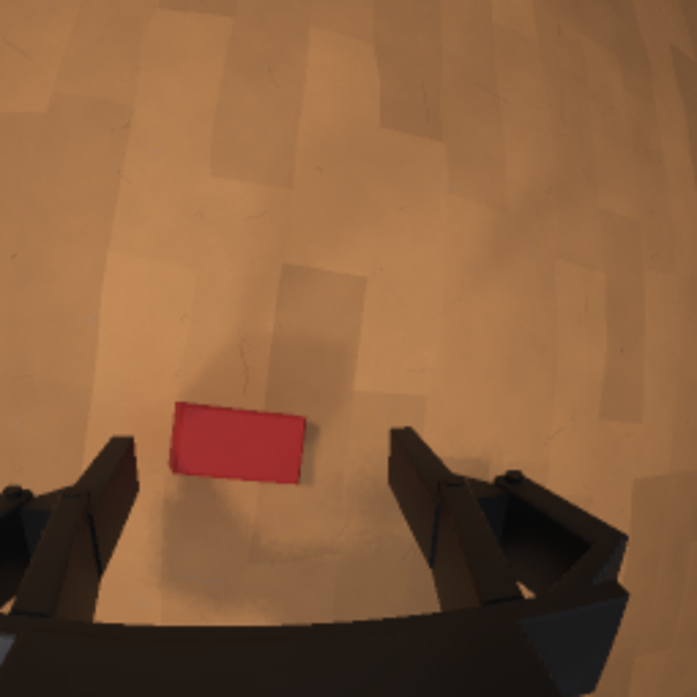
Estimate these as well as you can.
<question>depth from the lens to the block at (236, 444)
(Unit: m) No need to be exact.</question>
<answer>0.19m.</answer>
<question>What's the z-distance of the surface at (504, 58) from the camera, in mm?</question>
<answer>Looks like 285mm.</answer>
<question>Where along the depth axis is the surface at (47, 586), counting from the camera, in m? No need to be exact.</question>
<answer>I'd say 0.08m.</answer>
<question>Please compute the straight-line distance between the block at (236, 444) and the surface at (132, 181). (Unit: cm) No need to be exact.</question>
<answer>Estimated: 11cm.</answer>
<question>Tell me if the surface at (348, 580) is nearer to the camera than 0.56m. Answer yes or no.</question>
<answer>Yes</answer>
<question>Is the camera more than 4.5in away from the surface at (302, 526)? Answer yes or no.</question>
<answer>Yes</answer>
